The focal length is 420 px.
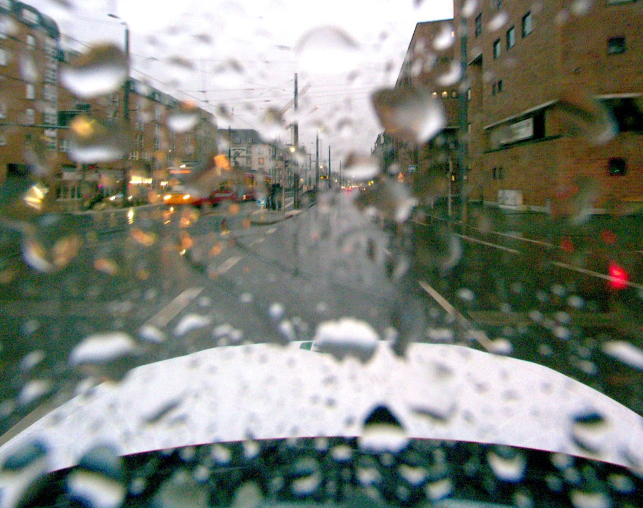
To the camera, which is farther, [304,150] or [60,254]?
[304,150]

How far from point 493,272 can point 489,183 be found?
95.5 ft

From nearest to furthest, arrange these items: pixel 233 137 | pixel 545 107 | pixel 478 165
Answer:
1. pixel 233 137
2. pixel 545 107
3. pixel 478 165

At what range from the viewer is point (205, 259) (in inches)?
357

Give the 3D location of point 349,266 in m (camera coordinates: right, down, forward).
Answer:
(0.55, 0.19, 8.19)

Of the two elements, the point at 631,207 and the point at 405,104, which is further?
the point at 405,104

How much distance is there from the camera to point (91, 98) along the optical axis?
2209 inches

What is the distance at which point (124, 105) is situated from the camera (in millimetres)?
64055

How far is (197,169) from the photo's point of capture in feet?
96.8

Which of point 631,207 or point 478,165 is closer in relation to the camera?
point 631,207

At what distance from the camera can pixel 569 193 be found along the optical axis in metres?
23.1

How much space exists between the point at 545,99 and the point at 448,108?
24.3 meters

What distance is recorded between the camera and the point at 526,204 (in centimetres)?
2758

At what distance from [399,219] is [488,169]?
52.5 feet

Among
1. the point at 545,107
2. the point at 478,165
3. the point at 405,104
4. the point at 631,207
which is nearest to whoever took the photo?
the point at 631,207

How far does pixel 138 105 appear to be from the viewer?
68.5 m

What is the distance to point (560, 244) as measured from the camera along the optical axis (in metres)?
23.8

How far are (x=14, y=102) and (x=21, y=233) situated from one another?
108 ft

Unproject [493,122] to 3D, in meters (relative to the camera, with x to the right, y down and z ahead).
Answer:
(13.91, -10.44, 32.29)

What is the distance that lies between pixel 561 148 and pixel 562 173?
4.55ft

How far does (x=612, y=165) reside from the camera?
2232 cm

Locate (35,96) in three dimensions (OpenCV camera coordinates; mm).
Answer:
(-32868, -17927, 46471)

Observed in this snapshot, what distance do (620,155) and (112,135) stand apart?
63.5m
